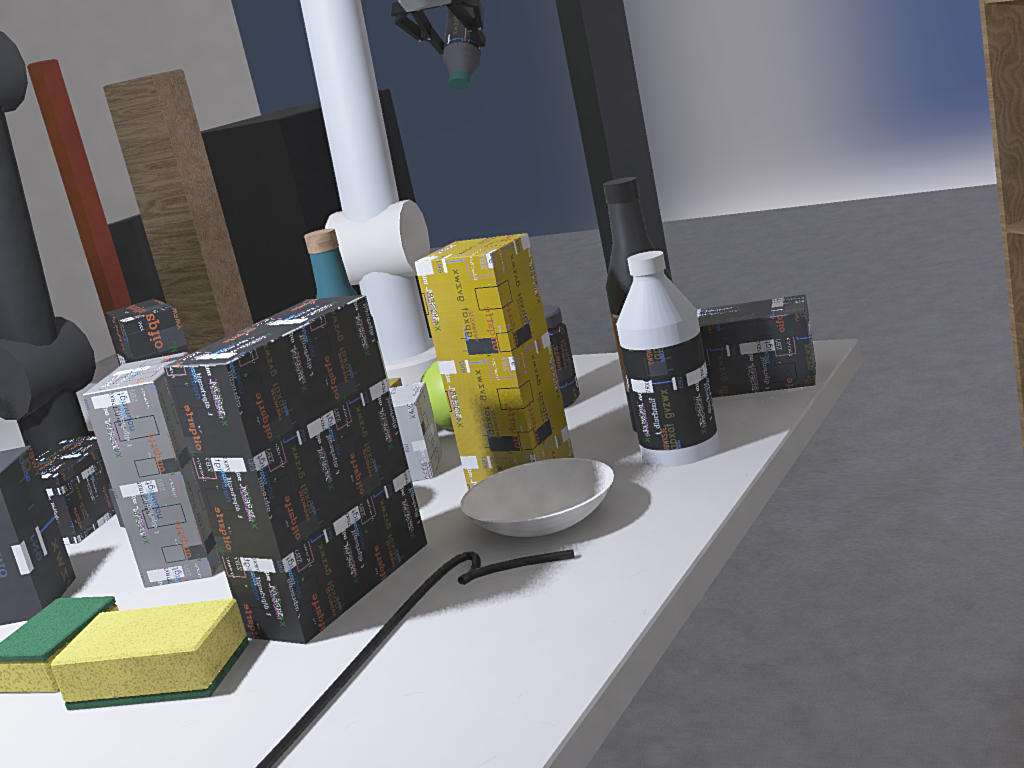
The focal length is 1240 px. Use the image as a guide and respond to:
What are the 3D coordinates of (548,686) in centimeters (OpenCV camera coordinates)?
(2.2, 18.5, 75.9)

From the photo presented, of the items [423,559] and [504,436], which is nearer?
[423,559]

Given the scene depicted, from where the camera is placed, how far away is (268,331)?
89.2 cm

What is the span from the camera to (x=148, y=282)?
9.829 feet

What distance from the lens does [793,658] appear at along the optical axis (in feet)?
6.534

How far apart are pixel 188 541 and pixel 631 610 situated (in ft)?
1.317

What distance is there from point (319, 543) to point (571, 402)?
43.7 cm

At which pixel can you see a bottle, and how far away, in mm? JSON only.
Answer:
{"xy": [460, 51], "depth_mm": 1791}

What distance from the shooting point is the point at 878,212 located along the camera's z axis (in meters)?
5.062

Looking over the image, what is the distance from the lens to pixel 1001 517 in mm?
2304

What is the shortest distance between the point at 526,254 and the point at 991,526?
1.537m

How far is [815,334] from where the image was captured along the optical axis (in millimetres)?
3641

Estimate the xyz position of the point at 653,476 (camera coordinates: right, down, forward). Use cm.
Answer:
(11.9, 7.8, 104.7)

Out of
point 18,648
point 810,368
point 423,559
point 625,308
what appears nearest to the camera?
point 18,648

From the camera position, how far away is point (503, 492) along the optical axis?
104.1 centimetres

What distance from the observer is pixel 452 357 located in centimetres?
106.4

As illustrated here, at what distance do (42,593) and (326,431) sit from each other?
12.47 inches

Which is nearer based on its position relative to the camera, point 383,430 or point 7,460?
point 383,430
